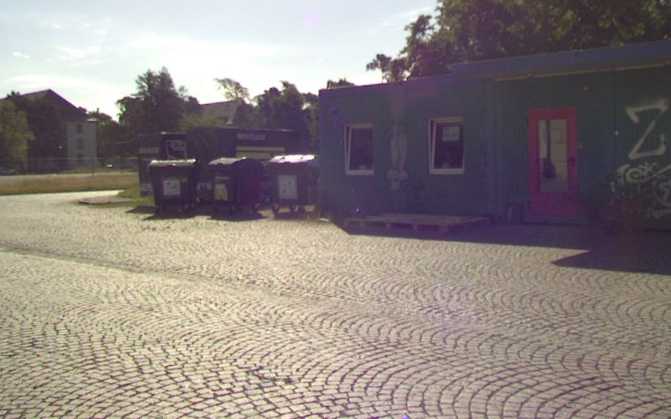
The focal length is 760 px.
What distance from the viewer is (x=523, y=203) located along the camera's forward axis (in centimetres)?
1476

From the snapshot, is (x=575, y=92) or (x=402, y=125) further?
(x=402, y=125)

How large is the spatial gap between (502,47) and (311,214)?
25.3m

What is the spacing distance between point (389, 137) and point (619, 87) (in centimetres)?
529

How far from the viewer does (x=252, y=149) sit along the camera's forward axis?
23.8 m

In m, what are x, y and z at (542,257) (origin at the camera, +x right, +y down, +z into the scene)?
(2.84, 0.64, 10.44)

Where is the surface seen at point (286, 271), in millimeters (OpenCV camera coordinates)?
(-652, 807, 10290)

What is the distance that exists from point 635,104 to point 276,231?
23.9 ft

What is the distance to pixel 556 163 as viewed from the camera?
1695 cm

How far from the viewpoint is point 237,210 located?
2008 cm

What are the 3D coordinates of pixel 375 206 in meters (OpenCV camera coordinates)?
(0.93, -0.08, 17.28)

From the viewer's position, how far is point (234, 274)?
10.6m

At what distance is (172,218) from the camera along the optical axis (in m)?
19.9

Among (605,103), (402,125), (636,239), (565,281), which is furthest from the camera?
(402,125)

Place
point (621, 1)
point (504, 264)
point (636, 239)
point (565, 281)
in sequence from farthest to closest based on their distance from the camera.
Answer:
point (621, 1) > point (636, 239) > point (504, 264) > point (565, 281)

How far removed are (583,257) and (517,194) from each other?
4515 millimetres

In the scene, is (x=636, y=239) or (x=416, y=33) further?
(x=416, y=33)

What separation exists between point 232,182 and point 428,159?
5797mm

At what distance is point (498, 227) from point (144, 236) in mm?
7233

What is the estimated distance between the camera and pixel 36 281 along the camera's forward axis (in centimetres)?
956

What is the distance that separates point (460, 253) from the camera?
36.8 feet

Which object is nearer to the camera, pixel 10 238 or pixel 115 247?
pixel 115 247

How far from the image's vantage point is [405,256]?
11277 mm
